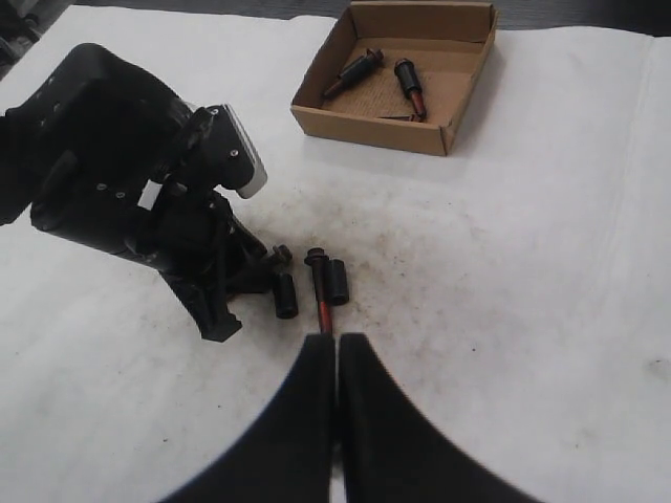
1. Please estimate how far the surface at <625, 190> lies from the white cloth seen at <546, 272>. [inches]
approx 3.6 inches
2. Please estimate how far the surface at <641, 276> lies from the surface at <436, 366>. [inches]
approx 6.0 inches
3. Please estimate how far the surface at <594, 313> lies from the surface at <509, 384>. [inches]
approx 3.0 inches
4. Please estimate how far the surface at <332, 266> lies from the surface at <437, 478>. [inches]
approx 13.8 inches
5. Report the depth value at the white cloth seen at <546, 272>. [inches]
Estimated at 14.9 inches.
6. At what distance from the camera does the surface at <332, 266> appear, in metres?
About 0.415 metres from the camera.
